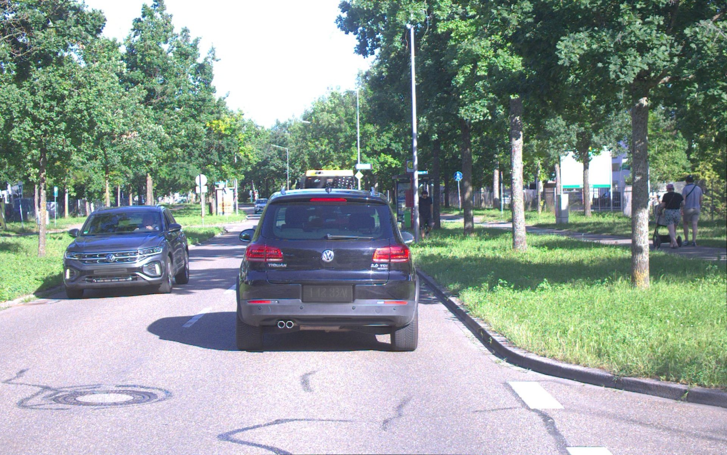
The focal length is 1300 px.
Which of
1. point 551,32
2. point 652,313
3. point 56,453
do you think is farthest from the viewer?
point 551,32

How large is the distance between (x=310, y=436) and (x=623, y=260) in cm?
1899

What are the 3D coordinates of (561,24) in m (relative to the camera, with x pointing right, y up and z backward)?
(2.63, 2.58, -16.98)

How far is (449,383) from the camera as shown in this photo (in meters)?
11.2

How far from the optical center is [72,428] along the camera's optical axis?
28.9 ft

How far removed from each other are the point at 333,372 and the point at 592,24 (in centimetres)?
736

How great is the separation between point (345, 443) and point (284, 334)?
439 centimetres

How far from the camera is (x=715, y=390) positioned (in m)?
10.1

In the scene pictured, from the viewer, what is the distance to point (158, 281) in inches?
877

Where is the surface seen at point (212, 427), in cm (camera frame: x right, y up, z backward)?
(-102, -140, -893)

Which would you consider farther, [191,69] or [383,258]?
[191,69]

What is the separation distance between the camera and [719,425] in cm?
910

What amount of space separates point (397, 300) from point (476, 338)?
9.39ft

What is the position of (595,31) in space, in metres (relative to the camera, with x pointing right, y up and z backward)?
(2.97, 2.40, -16.43)

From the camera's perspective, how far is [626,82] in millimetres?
18196

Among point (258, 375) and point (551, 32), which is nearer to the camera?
point (258, 375)

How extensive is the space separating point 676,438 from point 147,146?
41713mm

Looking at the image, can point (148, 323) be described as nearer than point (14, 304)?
Yes

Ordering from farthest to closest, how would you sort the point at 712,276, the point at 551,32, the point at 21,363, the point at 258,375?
the point at 712,276 > the point at 551,32 > the point at 21,363 > the point at 258,375

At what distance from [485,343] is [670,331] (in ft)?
7.69

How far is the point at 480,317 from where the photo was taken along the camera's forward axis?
16466mm

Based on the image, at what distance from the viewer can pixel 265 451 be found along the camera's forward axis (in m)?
7.90

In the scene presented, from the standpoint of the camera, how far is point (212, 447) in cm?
805
